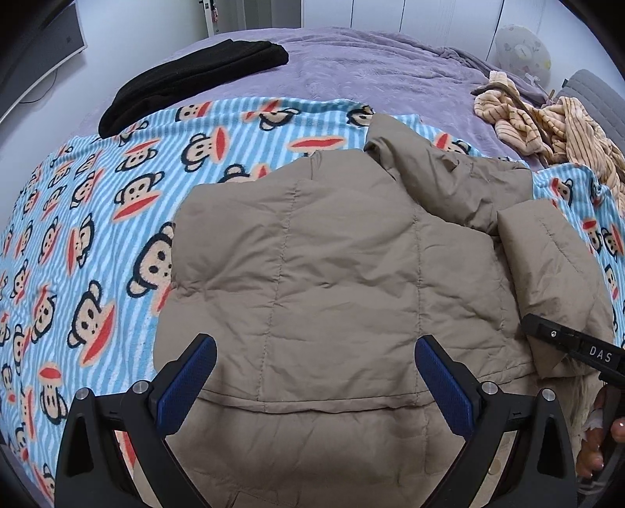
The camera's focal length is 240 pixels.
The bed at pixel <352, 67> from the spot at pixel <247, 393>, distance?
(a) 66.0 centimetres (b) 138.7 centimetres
(a)
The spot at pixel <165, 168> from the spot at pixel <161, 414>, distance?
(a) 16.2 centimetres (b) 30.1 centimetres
(b)
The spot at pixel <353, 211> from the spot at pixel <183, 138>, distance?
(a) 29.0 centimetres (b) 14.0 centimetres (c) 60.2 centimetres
(a)
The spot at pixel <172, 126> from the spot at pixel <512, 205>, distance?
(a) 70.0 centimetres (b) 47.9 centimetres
(b)
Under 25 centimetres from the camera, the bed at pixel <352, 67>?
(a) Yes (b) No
(b)
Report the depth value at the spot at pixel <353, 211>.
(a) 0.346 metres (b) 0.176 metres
(b)
